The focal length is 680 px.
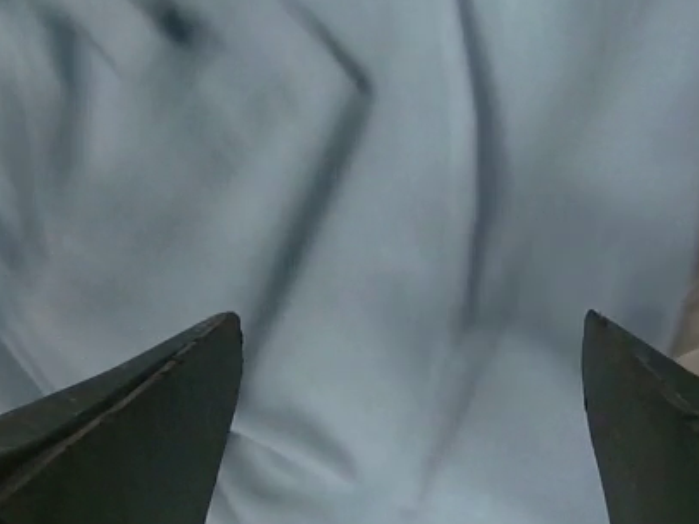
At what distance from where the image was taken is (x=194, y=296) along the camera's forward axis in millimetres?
243

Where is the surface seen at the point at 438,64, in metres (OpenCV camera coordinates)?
(0.023, -0.051, 0.171)

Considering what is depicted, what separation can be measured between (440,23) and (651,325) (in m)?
0.093

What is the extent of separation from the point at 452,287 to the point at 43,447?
126 millimetres

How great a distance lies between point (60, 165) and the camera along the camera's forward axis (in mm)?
258

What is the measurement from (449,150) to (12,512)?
0.132m

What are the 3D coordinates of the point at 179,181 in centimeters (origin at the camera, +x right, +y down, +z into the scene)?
(-5.5, -2.7, 23.0)

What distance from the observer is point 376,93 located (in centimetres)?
18.3

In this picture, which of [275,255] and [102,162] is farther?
[102,162]

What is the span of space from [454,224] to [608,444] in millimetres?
80

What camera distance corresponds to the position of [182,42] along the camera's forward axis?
21.1cm

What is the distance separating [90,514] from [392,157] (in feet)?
0.402

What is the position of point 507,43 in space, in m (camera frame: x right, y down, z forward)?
(0.038, -0.053, 0.160)

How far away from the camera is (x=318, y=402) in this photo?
230 millimetres

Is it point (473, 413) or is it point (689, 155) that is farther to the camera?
point (473, 413)

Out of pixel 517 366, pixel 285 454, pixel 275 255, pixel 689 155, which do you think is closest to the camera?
pixel 689 155

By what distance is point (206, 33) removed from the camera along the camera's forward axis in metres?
0.206

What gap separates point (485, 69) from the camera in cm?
16.5

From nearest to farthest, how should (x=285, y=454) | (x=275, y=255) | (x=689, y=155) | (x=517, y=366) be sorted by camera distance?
(x=689, y=155)
(x=517, y=366)
(x=275, y=255)
(x=285, y=454)

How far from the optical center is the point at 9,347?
31.4 cm

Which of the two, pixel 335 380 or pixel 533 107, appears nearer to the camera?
pixel 533 107

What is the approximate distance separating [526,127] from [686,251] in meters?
0.049

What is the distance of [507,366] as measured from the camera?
0.618 feet
